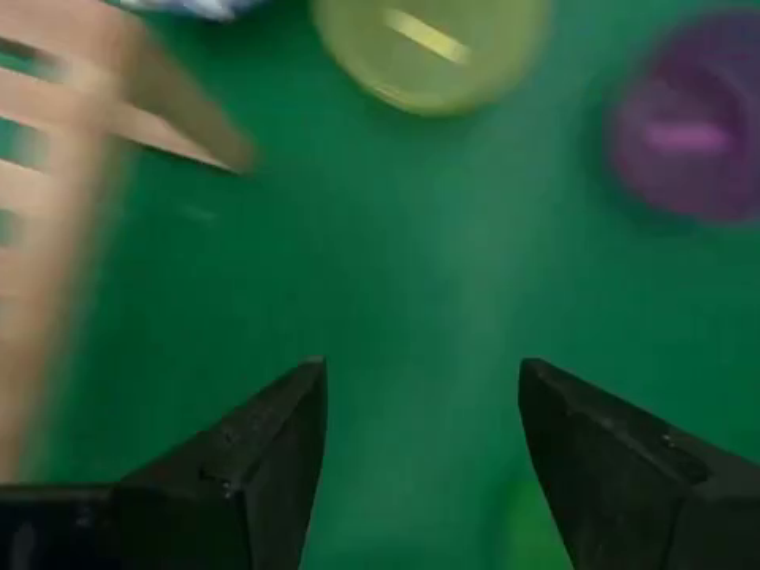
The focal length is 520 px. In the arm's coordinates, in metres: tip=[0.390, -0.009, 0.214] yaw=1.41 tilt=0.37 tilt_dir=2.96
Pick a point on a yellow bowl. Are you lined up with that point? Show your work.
Yellow bowl: pixel (434, 54)
Spot straight below the gripper: (394, 330)
Error right in the picture ≈ 0.026 m
Error up in the picture ≈ 0.166 m
Picture right, in the arm's axes = (cos(yaw), sin(yaw)) = (cos(1.41), sin(1.41)) = (0.160, 0.987)
Picture up, in the arm's axes = (-sin(yaw), cos(yaw)) = (-0.987, 0.160)
Move = error right × picture right + error up × picture up = 0.026 × (0.160, 0.987) + 0.166 × (-0.987, 0.160) = (-0.160, 0.052) m
Goal = tip + move = (0.390, -0.009) + (-0.160, 0.052) = (0.230, 0.043) m
Distance to move = √((-0.160)² + 0.052²) = 0.168 m
Lined up (within 0.02 m)? 0.168 ≥ 0.02, so no
